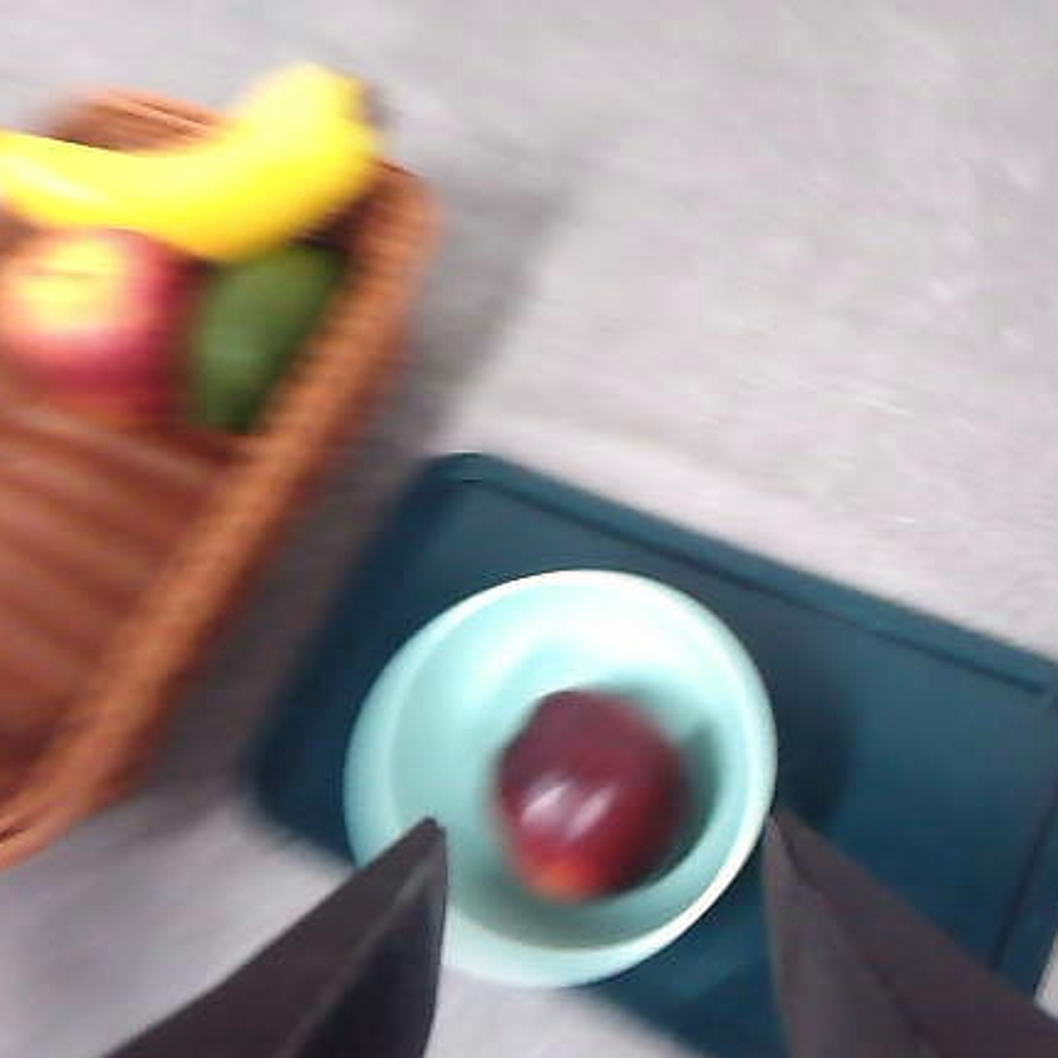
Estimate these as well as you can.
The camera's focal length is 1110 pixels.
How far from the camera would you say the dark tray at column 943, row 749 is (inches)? 14.0 in.
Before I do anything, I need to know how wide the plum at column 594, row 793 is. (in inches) 2.2 in.
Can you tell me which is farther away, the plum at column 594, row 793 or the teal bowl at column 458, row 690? The teal bowl.
